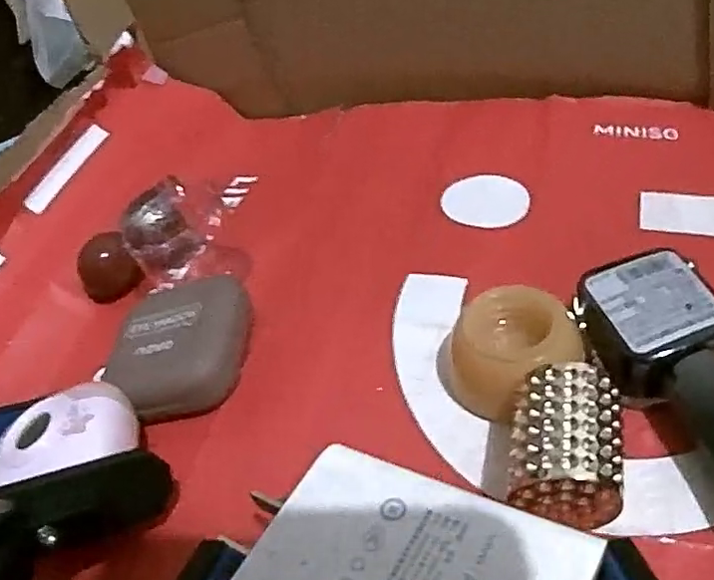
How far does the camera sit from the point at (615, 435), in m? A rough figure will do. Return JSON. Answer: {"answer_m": 0.12}
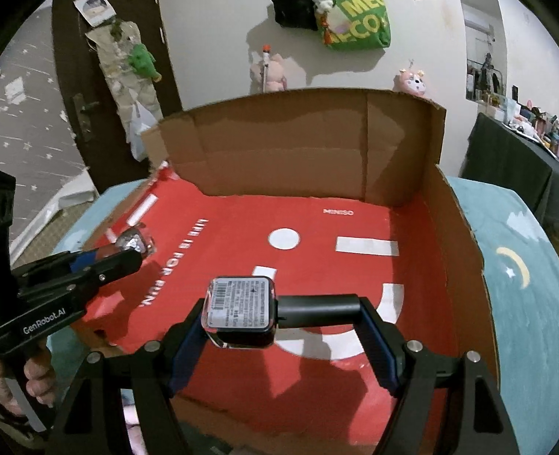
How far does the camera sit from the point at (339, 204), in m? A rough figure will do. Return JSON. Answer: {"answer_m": 0.27}
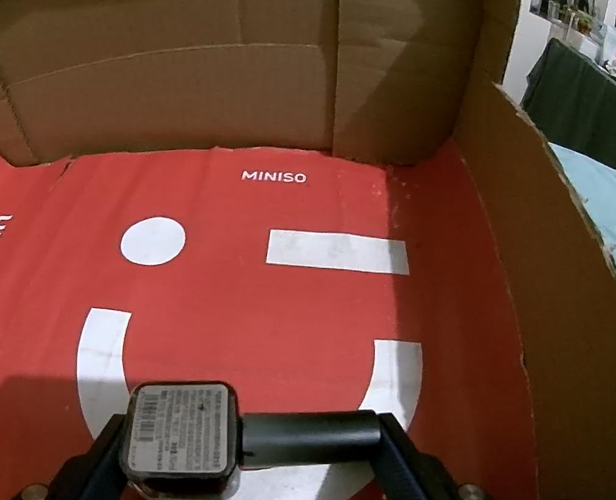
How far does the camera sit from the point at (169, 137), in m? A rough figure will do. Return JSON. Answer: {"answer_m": 0.21}
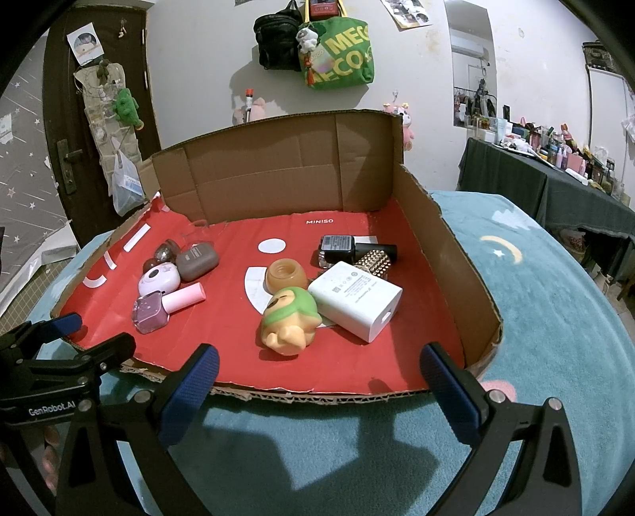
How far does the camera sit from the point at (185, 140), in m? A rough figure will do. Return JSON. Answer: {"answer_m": 1.15}
